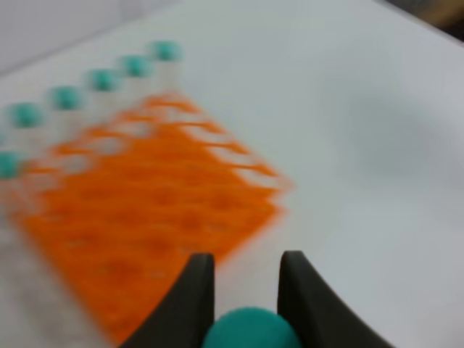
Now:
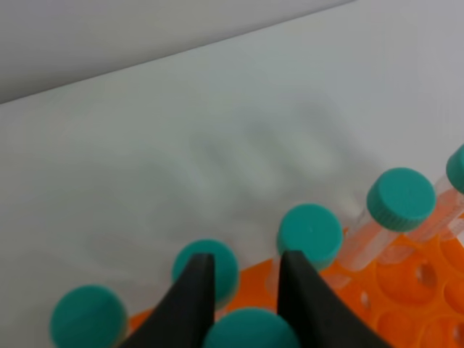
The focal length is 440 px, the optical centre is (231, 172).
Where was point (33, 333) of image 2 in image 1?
out of view
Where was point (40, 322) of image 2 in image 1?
out of view
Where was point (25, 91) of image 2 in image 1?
out of view
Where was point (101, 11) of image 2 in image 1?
out of view
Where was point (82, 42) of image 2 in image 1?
out of view
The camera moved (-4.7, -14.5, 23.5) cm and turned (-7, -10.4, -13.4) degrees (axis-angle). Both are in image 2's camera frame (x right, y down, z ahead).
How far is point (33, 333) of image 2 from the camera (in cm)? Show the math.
In image 1: out of view, so can't triangulate
Estimated depth ≈ 27.2 cm
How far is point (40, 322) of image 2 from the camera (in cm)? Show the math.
In image 1: out of view, so can't triangulate
Estimated depth ≈ 27.7 cm
